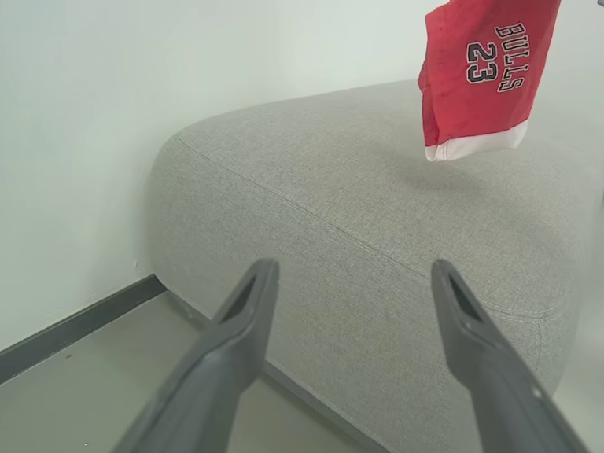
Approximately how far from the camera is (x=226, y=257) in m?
0.475

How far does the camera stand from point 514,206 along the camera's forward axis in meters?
0.440

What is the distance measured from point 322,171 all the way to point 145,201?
10.34 inches

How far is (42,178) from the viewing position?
0.489m

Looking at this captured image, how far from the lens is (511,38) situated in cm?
33.7

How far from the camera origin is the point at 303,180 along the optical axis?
44.1cm

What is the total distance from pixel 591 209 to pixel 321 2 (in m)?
0.577

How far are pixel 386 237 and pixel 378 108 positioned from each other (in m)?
0.350

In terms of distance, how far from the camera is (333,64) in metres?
0.825

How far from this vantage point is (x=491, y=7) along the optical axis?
13.10 inches

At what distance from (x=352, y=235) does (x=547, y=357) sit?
0.221m

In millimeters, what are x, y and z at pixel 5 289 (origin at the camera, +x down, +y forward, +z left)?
(78, 506, 368)

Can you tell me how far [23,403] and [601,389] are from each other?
97.6 centimetres

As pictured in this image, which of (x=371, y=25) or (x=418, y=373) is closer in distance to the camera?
(x=418, y=373)

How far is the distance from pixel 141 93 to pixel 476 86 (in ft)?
1.364

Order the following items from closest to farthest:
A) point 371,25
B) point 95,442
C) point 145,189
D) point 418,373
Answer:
point 418,373 < point 95,442 < point 145,189 < point 371,25

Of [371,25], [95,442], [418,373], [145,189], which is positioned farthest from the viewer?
[371,25]

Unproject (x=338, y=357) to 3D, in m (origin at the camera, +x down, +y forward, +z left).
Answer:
(0.145, 0.414, -0.041)

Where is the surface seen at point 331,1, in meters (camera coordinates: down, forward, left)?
(-0.420, 0.738, -0.057)

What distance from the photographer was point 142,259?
663 millimetres

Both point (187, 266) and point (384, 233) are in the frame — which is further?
point (187, 266)

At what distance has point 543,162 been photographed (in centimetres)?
58.5

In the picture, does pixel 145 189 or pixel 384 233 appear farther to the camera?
pixel 145 189
